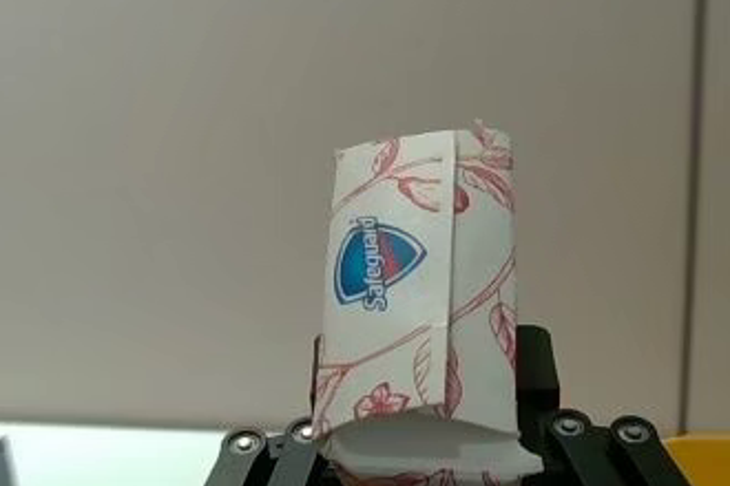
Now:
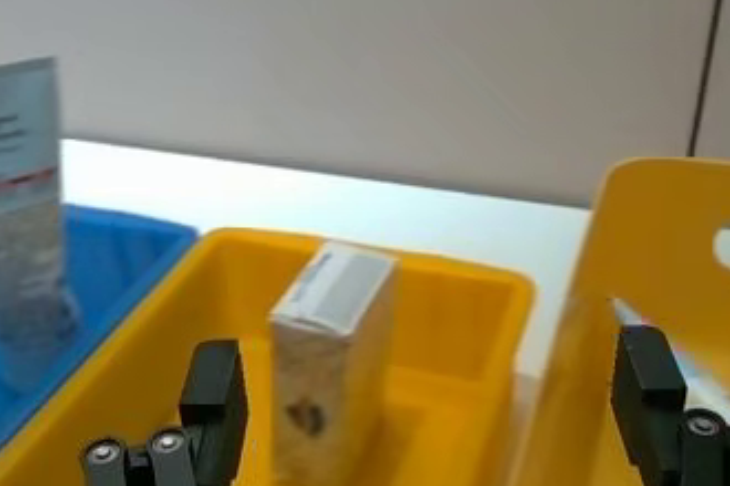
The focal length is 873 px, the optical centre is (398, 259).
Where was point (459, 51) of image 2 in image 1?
hidden
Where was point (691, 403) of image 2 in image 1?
out of view
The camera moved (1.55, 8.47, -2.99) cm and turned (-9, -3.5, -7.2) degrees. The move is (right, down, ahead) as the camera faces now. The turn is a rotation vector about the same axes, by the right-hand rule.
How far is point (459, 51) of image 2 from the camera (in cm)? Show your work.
Match in image 1: hidden, so can't triangulate
Depth by eye ≈ 59.3 cm
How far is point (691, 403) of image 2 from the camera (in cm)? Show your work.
Match in image 1: out of view, so can't triangulate
Depth by eye ≈ 38.3 cm
